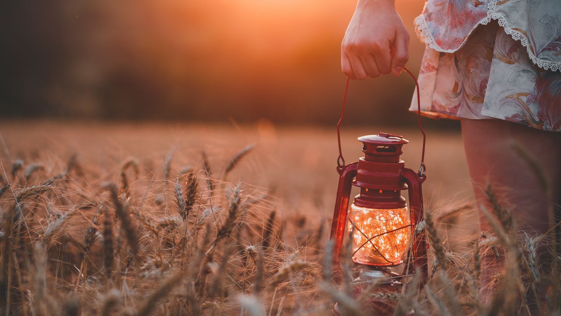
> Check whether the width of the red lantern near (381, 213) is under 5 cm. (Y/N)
N.
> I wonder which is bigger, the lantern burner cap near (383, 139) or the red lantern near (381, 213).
The red lantern.
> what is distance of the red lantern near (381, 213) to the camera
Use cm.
79.1 cm.
